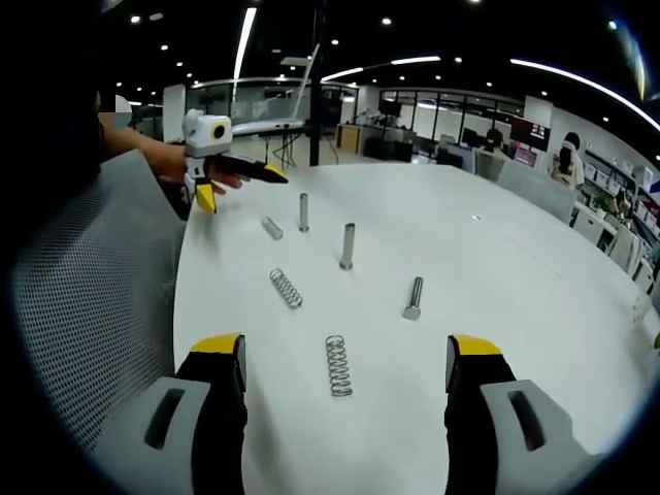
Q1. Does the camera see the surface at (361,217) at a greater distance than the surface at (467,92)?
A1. no

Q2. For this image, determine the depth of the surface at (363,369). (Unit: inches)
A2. approximately 6.1 inches

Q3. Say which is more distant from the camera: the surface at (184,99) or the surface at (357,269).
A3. the surface at (184,99)

